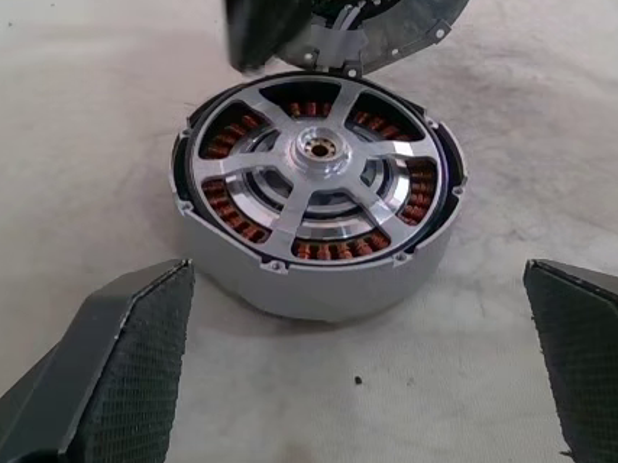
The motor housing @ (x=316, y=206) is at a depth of 15.1 cm.
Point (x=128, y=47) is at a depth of 24.2 cm.
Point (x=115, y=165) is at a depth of 19.4 cm.
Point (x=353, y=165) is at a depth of 15.9 cm.
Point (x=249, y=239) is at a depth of 14.4 cm.
